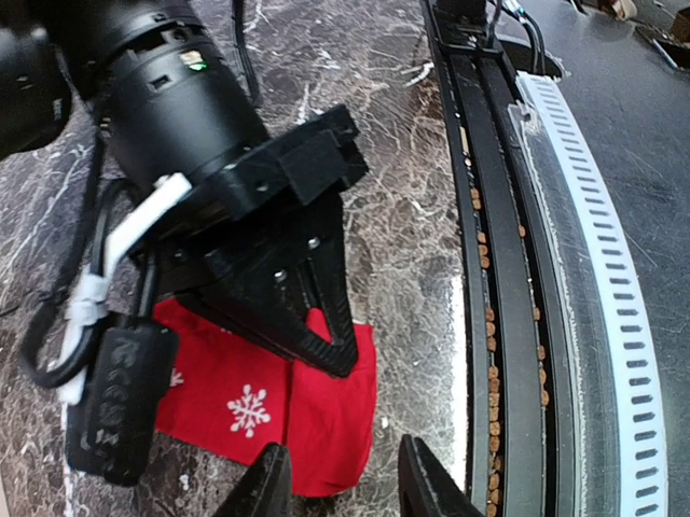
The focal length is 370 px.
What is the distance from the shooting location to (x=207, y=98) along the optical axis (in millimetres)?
107

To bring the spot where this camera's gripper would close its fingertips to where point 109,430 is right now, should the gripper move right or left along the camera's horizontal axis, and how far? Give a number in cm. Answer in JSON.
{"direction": "left", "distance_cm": 6.4}

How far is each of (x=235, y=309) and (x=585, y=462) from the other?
0.18 m

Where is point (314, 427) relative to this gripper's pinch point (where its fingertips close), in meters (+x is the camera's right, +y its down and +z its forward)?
(-0.011, 0.018, 0.053)

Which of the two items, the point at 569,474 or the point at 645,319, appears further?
the point at 645,319

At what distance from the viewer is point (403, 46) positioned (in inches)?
13.49

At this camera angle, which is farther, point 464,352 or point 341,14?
point 341,14

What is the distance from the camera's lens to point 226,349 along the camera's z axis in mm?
180

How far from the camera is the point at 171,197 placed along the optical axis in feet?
0.32

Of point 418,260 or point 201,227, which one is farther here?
point 418,260

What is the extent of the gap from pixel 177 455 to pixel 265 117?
0.830 ft

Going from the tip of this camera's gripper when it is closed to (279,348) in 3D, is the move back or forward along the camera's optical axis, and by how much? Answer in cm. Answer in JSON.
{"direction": "forward", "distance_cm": 6.1}

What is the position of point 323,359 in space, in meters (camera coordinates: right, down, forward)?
(-0.005, 0.041, 0.148)

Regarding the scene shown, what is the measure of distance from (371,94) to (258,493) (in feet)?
1.00

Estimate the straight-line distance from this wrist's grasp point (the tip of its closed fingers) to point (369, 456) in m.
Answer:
0.08

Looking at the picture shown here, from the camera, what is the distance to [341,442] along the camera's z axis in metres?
0.14

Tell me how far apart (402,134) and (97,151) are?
212mm

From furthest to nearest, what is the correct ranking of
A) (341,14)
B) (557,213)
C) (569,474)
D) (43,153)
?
(341,14)
(43,153)
(557,213)
(569,474)

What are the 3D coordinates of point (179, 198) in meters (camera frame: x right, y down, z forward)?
(-0.045, -0.018, 0.099)

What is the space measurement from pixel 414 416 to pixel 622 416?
0.12 m

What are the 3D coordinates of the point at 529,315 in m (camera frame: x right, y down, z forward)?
(0.109, 0.031, 0.187)

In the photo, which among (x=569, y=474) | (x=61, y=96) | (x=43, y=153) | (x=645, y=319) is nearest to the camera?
(x=61, y=96)

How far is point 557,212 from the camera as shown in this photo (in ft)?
0.71

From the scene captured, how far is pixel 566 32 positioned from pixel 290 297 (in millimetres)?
517

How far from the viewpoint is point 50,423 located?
0.539 feet

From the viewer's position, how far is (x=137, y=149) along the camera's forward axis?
0.337 ft

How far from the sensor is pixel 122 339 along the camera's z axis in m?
0.09
